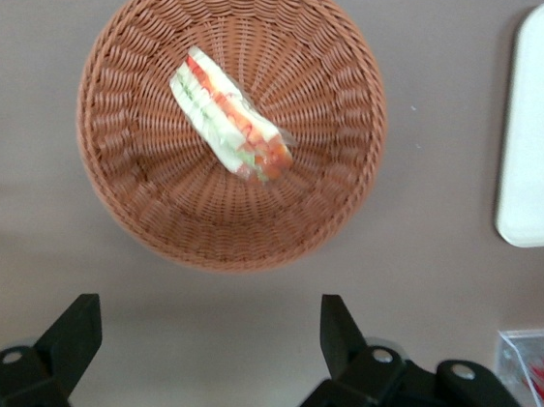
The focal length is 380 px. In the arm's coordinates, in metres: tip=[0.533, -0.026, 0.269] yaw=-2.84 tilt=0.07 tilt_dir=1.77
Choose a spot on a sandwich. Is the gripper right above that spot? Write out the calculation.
Sandwich: pixel (228, 128)
Going straight down, the gripper lands at: (230, 173)
Offset right in the image ≈ 0.003 m
Offset up in the image ≈ 0.060 m
Image right, in the arm's axes = (cos(yaw), sin(yaw)) = (cos(-2.84), sin(-2.84)) = (-0.955, -0.297)
Image up, in the arm's axes = (-sin(yaw), cos(yaw)) = (0.297, -0.955)
Move = offset right × image right + offset up × image up = 0.003 × (-0.955, -0.297) + 0.060 × (0.297, -0.955) = (0.015, -0.058) m
Goal = tip + move = (0.533, -0.026) + (0.015, -0.058) = (0.548, -0.084) m
Length of the move = √(0.015² + (-0.058)²) = 0.060 m
Lined up (within 0.02 m)? 0.060 ≥ 0.02, so no
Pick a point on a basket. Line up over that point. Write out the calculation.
Basket: pixel (133, 204)
Going straight down, the gripper lands at: (230, 173)
Offset right in the image ≈ -0.101 m
Offset up in the image ≈ -0.026 m
Image right, in the arm's axes = (cos(yaw), sin(yaw)) = (cos(-2.84), sin(-2.84)) = (-0.955, -0.297)
Image up, in the arm's axes = (-sin(yaw), cos(yaw)) = (0.297, -0.955)
Move = offset right × image right + offset up × image up = -0.101 × (-0.955, -0.297) + (-0.026) × (0.297, -0.955) = (0.089, 0.055) m
Goal = tip + move = (0.533, -0.026) + (0.089, 0.055) = (0.622, 0.029) m
Length of the move = √(0.089² + 0.055²) = 0.105 m
Lined up already (within 0.02 m)? 0.105 ≥ 0.02, so no
